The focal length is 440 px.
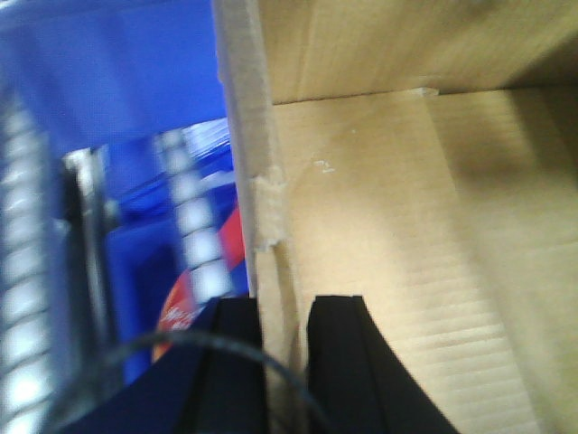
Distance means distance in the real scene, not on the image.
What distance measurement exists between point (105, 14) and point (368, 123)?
217mm

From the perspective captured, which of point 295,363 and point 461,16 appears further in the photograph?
point 461,16

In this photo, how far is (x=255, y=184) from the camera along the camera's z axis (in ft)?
0.335

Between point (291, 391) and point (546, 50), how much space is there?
341mm

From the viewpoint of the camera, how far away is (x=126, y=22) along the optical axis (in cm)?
36.0

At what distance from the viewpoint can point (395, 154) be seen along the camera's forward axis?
0.328 meters

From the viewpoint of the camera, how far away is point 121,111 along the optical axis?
1.472 ft

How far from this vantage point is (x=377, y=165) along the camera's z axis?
32.3cm

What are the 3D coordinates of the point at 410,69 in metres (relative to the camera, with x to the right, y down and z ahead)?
(0.092, -0.090, 0.317)

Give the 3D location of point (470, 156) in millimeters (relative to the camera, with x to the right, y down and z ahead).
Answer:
(143, -30, 336)

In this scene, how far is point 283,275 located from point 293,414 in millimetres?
28

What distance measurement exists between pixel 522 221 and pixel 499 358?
97mm

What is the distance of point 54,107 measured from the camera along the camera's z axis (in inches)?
16.51

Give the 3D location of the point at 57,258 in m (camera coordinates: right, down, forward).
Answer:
(-0.205, 0.057, 0.419)

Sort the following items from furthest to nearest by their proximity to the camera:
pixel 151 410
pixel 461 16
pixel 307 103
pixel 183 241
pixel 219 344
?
pixel 183 241 → pixel 307 103 → pixel 461 16 → pixel 219 344 → pixel 151 410

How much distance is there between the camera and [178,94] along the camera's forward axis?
0.446 meters

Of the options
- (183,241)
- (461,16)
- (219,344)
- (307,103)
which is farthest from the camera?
(183,241)

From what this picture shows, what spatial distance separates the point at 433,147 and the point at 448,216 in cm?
5.6

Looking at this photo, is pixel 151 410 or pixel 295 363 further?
pixel 295 363

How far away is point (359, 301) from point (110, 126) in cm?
42.0

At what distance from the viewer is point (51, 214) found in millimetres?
435

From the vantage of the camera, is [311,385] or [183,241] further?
[183,241]

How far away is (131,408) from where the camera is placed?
0.067 meters
